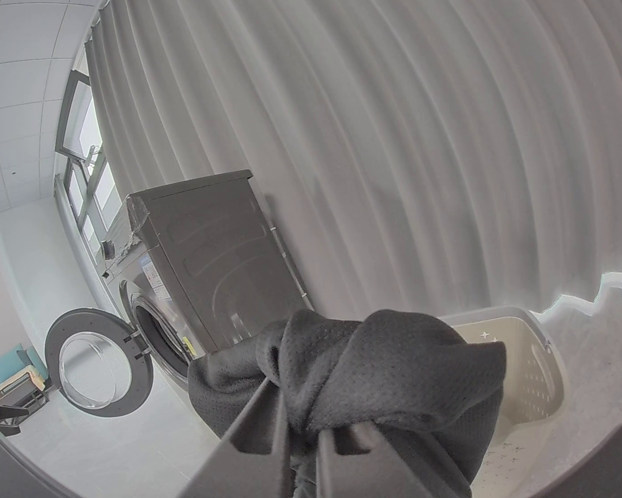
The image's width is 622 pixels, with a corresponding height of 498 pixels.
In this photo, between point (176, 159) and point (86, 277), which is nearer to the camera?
point (176, 159)

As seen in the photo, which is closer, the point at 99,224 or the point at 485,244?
the point at 485,244

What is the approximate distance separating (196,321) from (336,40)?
2.800ft

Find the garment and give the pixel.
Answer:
[368,373]

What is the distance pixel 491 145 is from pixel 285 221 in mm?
723

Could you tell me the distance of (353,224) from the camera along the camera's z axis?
80.3 cm

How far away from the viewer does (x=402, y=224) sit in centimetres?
74.1

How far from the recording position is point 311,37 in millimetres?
585

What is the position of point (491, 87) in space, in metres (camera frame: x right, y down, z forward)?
(0.499, -0.433, 0.460)

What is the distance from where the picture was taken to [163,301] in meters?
0.454

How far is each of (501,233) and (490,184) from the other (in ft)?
0.496

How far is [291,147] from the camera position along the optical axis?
0.797m

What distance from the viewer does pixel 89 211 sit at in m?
2.295

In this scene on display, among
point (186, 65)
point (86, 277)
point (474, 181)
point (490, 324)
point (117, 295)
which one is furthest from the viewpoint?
point (86, 277)

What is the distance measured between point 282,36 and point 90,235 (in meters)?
3.840

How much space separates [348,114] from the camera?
0.682 meters

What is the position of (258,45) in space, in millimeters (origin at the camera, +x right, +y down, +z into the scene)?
(-177, -711, 632)

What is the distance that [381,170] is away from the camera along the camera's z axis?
27.34 inches
